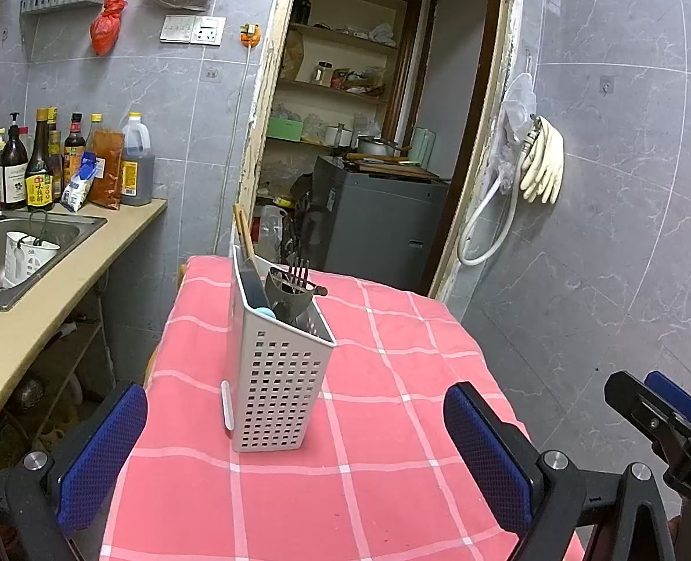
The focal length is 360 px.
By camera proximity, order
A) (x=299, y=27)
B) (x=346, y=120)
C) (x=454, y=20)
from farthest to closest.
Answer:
(x=346, y=120) → (x=299, y=27) → (x=454, y=20)

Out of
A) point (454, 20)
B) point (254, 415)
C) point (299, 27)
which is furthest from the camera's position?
point (299, 27)

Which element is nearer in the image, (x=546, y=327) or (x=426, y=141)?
(x=546, y=327)

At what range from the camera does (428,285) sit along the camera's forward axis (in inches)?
51.41

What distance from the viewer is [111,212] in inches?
28.85

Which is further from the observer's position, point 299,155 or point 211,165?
point 299,155

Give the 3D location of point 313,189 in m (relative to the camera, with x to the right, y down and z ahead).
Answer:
(-0.157, -0.467, 1.798)

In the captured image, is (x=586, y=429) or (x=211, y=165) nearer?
(x=586, y=429)

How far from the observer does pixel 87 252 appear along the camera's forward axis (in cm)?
53.4

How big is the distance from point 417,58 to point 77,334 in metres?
2.27

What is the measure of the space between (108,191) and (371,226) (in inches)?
39.94

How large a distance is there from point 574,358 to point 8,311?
1.15m

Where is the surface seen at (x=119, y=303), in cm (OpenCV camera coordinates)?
(-74.1, 7.8, 101.0)

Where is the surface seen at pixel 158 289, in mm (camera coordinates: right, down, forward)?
(-588, 28, 1018)

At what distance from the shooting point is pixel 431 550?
0.25 meters

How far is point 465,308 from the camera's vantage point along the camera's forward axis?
4.165ft

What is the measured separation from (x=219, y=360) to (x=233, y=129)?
0.71m

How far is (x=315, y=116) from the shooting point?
6.976ft

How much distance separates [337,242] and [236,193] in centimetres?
58.8

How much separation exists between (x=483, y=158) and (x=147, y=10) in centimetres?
111.1

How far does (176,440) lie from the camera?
0.911ft

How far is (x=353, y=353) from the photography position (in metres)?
0.49

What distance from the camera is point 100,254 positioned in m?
0.54
